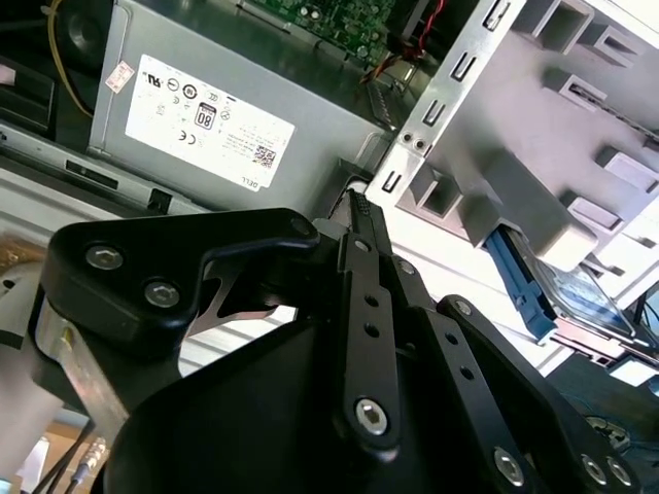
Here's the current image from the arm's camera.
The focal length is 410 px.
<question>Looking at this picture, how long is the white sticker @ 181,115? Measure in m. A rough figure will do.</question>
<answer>Roughly 0.08 m.</answer>
